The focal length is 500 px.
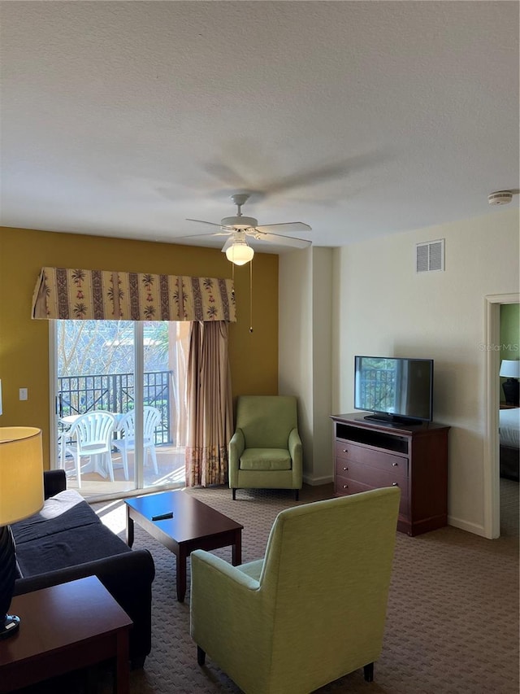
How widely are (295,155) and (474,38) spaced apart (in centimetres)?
114

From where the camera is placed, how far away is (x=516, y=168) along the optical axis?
2826mm

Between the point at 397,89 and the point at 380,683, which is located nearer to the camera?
the point at 397,89

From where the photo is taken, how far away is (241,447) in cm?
514

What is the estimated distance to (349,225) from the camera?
14.2 feet

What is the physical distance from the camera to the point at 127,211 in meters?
3.81

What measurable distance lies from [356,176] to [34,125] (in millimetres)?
1745

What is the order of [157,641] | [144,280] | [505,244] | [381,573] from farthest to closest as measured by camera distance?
[144,280], [505,244], [157,641], [381,573]

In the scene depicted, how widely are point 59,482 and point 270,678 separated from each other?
2.47 metres

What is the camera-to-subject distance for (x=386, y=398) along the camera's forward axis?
14.8 feet

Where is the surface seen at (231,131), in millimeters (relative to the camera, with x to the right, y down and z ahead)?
(-131, -1006, 2332)

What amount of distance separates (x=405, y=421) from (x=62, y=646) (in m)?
3.34

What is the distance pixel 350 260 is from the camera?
5270mm

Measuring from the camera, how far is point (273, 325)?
589 centimetres

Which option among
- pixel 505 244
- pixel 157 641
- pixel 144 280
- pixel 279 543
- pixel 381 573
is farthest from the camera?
pixel 144 280

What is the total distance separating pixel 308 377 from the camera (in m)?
5.45

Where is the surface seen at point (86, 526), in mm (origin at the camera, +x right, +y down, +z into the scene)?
(-1097, 1135, 3156)

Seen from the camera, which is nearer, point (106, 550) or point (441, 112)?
point (441, 112)

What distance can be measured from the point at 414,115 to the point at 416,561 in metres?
2.98

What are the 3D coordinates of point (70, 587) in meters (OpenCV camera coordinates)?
(-0.79, 1.00, 2.09)

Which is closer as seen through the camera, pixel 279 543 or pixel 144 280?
pixel 279 543

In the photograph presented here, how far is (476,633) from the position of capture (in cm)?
277

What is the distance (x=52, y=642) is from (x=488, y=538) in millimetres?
3446
